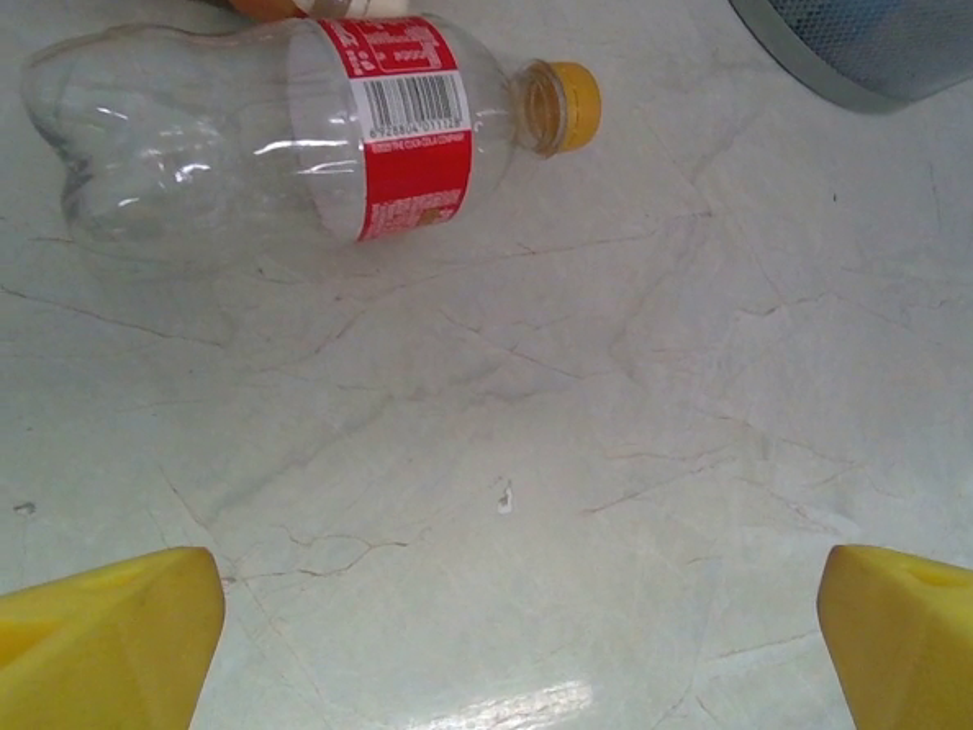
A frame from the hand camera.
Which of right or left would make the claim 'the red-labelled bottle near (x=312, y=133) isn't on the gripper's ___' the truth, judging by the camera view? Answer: Right.
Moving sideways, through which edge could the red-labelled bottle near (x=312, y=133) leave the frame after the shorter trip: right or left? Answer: Left.
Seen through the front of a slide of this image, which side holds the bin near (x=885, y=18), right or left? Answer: Right.
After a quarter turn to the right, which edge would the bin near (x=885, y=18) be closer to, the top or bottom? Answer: Bottom.
